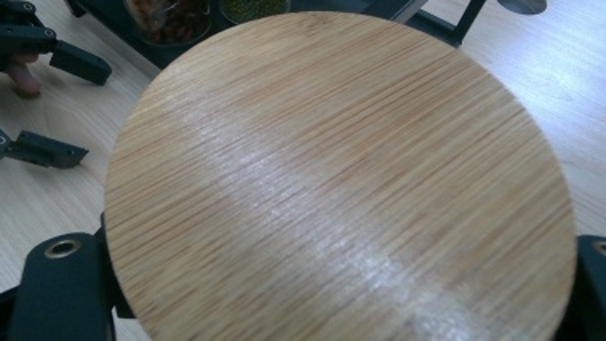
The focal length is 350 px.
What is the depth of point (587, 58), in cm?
30.3
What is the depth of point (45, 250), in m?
0.071
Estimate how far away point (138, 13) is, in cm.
26.4
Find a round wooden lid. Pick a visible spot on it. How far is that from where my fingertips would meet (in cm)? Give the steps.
Where the fingertips would meet: at (308, 169), depth ≈ 11.2 cm
Round wooden lid: at (342, 181), depth ≈ 6.5 cm
Ahead = object depth − fingertip depth = 6.5 − 11.2 = -4.7 cm
Right of the fingertips ≈ 0.3 cm
Down from the fingertips ≈ 0.0 cm
Straight-line distance = √(ahead² + right² + down²) = √((-4.7)² + 0.3² + 0.0²) = 4.7 cm
